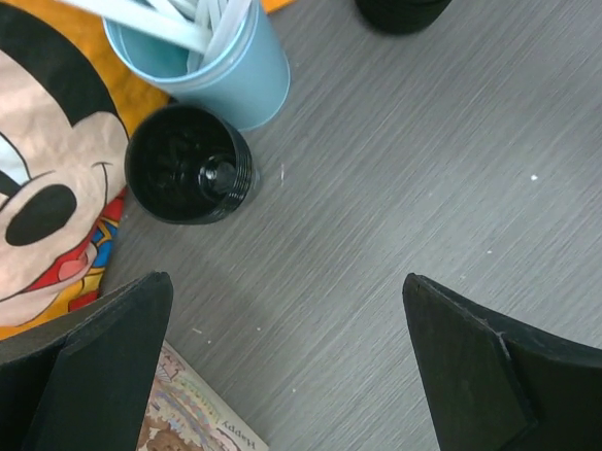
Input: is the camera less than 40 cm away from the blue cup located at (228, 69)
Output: yes
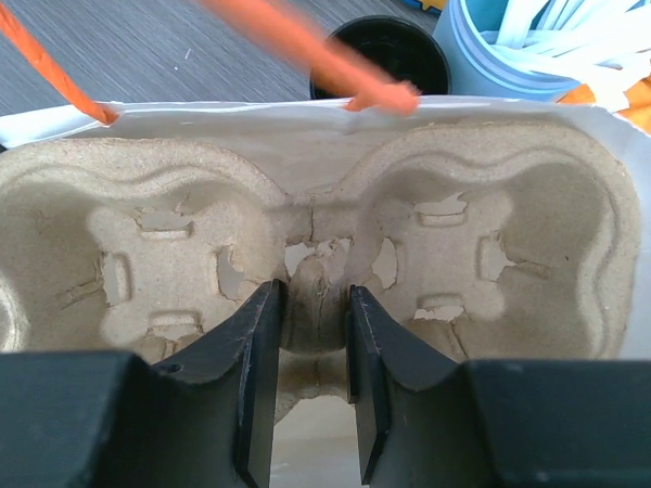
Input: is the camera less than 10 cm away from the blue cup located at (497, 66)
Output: no
